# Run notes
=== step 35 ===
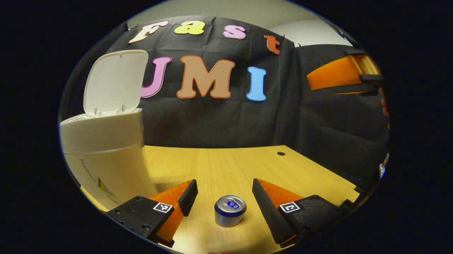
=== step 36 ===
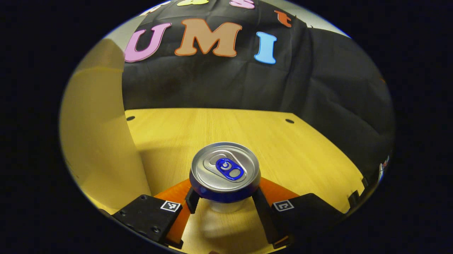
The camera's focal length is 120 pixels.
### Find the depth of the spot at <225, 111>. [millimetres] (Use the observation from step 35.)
689 millimeters

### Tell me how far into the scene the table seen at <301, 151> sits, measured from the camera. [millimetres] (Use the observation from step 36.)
317 millimeters

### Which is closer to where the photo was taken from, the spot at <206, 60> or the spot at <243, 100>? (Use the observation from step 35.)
The spot at <206, 60>

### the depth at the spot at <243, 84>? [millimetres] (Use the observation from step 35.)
665 millimeters

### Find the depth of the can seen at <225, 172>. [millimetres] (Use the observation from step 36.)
89 millimeters

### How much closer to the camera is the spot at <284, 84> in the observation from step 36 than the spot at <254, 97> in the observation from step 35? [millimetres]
133 millimeters

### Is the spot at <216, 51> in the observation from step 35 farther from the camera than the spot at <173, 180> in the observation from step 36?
Yes

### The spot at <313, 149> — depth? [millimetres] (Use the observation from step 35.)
656 millimeters

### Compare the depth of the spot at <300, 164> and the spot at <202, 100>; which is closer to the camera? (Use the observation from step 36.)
The spot at <300, 164>

